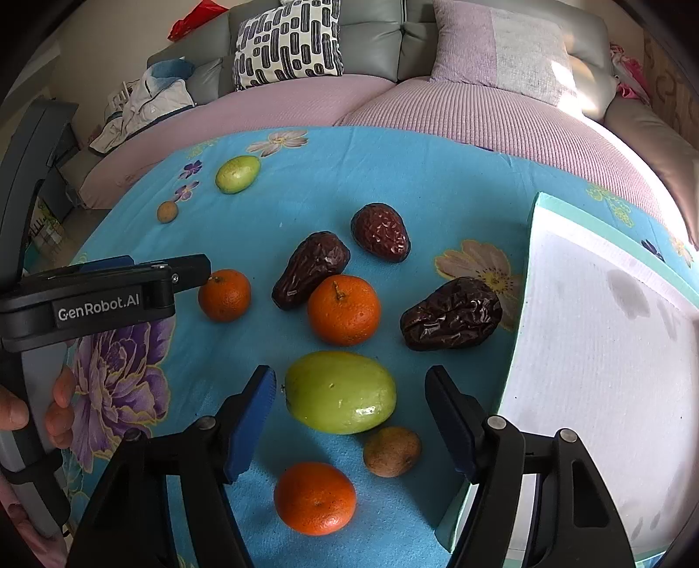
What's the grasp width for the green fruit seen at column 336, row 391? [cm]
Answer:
4.8 centimeters
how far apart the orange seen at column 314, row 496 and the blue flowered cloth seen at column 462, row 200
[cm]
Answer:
Approximately 23.0 centimeters.
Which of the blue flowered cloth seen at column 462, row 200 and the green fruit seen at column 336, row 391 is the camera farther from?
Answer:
The farther one is the blue flowered cloth.
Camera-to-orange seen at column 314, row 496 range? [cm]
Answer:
It's roughly 8.5 centimeters from the lens.
